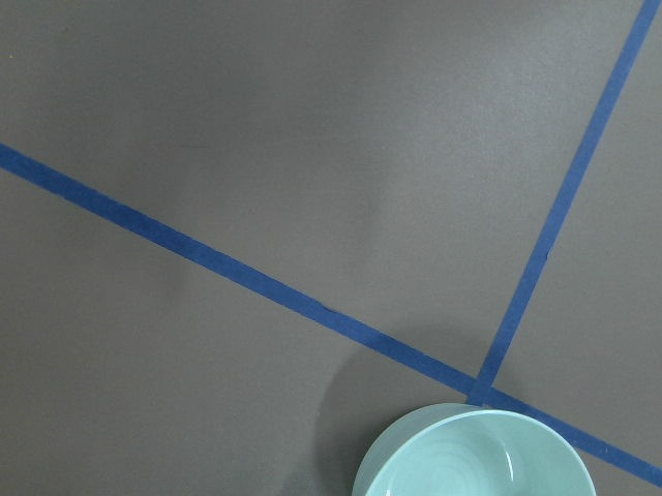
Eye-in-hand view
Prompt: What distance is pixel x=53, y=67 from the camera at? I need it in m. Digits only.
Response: 0.221

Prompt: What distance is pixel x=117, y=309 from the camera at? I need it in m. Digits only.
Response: 0.228

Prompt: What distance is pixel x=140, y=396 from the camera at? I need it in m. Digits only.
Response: 0.230

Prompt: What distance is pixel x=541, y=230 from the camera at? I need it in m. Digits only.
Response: 0.265

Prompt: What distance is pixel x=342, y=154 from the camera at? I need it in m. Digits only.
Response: 0.245

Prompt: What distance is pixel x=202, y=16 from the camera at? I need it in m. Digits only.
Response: 0.232

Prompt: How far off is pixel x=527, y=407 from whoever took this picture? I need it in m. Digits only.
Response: 0.265

